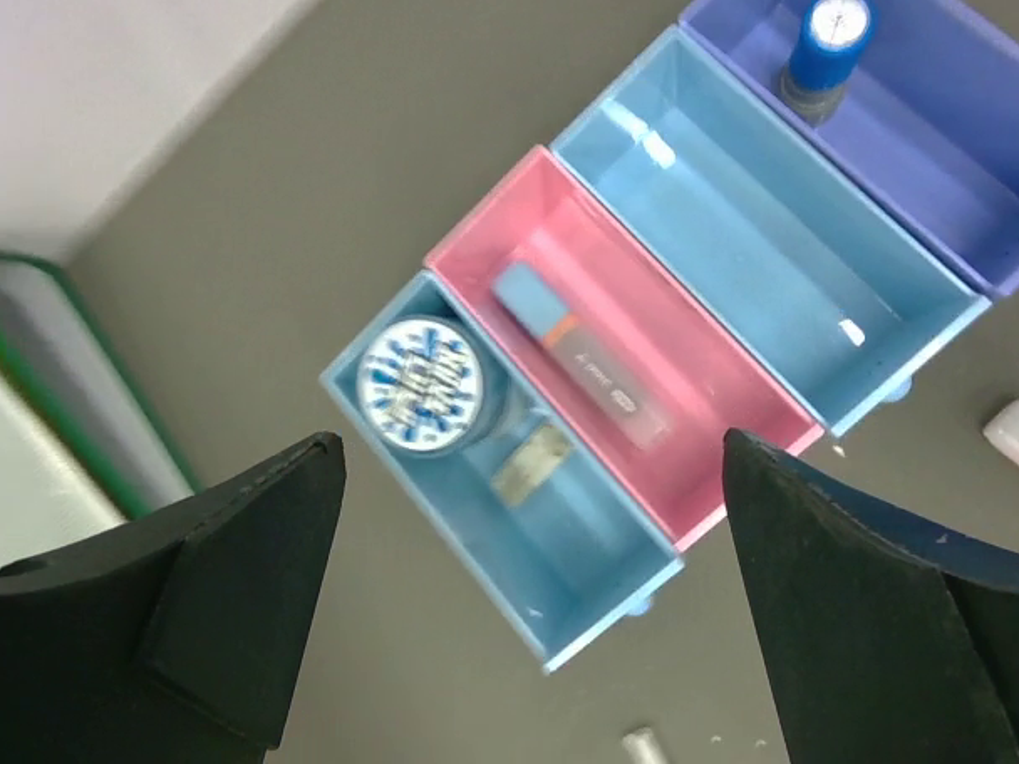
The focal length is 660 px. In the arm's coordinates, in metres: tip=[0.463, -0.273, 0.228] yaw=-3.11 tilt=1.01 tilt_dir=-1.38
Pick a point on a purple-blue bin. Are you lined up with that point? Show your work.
Purple-blue bin: at (939, 128)
Where the gripper would land, going straight down: (628, 442)
Gap right in the image ≈ 0.150 m
Gap up in the image ≈ 0.147 m
Image right, in the arm's axes = (cos(yaw), sin(yaw)) = (cos(-3.11), sin(-3.11)) = (-1.000, -0.032)
Image up, in the arm's axes = (-sin(yaw), cos(yaw)) = (0.032, -1.000)
Move = gap right × image right + gap up × image up = 0.150 × (-1.000, -0.032) + 0.147 × (0.032, -1.000) = (-0.145, -0.152) m
Target = tip + move = (0.463, -0.273) + (-0.145, -0.152) = (0.318, -0.425) m
Distance to move = √((-0.145)² + (-0.152)²) = 0.210 m
Lined up (within 0.02 m)? 0.210 ≥ 0.02, so no
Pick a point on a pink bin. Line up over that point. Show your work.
Pink bin: at (693, 377)
Where the gripper would land, going straight down: (628, 442)
Gap right in the image ≈ 0.032 m
Gap up in the image ≈ 0.033 m
Image right, in the arm's axes = (cos(yaw), sin(yaw)) = (cos(-3.11), sin(-3.11)) = (-1.000, -0.032)
Image up, in the arm's axes = (-sin(yaw), cos(yaw)) = (0.032, -1.000)
Move = gap right × image right + gap up × image up = 0.032 × (-1.000, -0.032) + 0.033 × (0.032, -1.000) = (-0.031, -0.034) m
Target = tip + move = (0.463, -0.273) + (-0.031, -0.034) = (0.432, -0.307) m
Distance to move = √((-0.031)² + (-0.034)²) = 0.046 m
Lined up before the move (within 0.02 m)? 0.046 ≥ 0.02, so no
